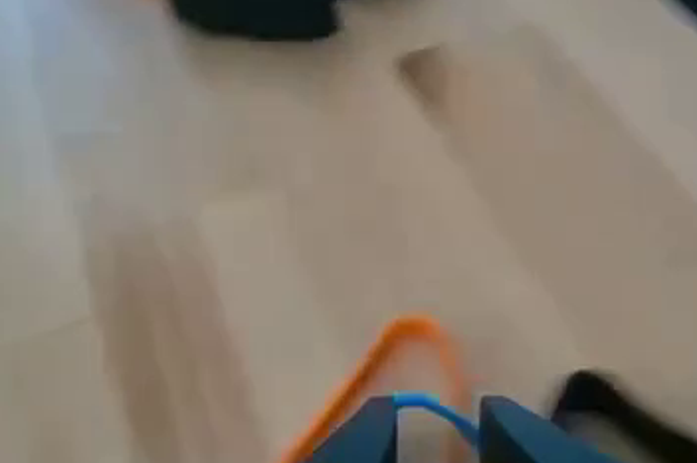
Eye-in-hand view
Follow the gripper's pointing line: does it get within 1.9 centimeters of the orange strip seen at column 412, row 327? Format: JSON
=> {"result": true}
